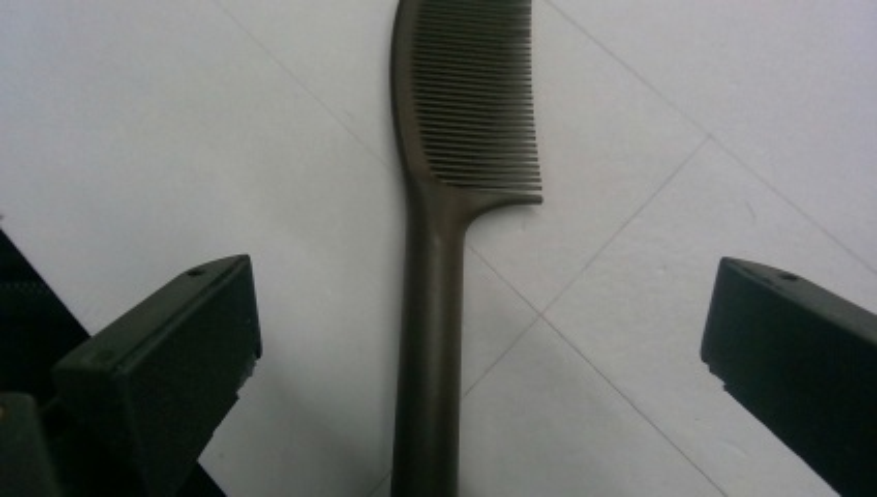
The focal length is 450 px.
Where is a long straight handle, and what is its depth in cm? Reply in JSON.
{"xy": [427, 398], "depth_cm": 13.2}
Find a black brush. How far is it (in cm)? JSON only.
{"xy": [462, 40], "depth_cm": 16.5}
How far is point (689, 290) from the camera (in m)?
0.152
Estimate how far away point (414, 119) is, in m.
0.154
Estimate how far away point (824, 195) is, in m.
0.160
